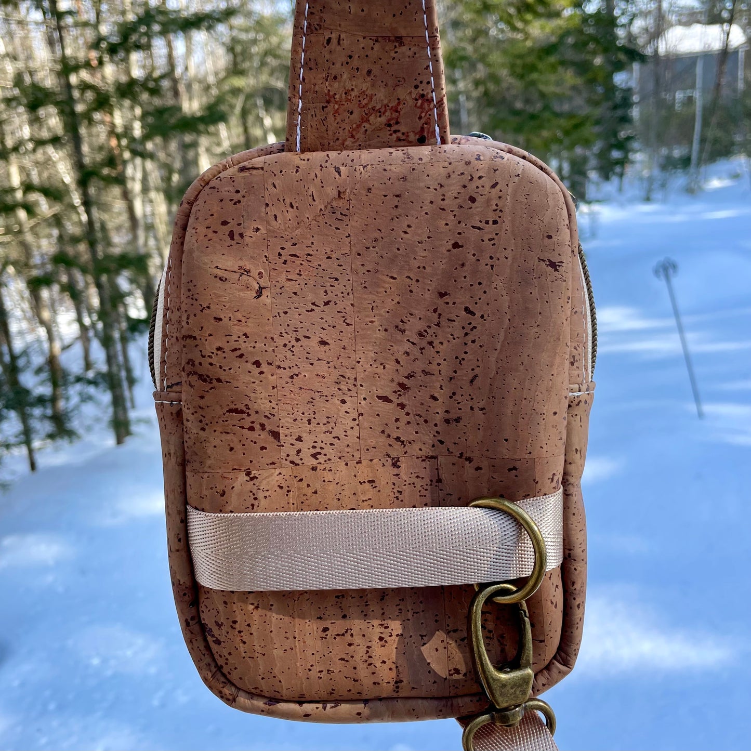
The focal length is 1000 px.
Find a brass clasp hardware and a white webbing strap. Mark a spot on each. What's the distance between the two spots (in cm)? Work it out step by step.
Brass clasp hardware: pixel (508, 673), depth ≈ 33.2 cm
White webbing strap: pixel (368, 548), depth ≈ 33.0 cm
Difference in the image plane ≈ 6.3 cm
Depth difference = 33.2 - 33.0 = 0.2 cm
Distance = √(difference in the image plane² + depth difference²) = √(6.3² + 0.2²) = 6.3 cm
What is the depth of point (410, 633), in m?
0.34
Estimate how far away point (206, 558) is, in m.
0.34
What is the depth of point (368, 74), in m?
0.33
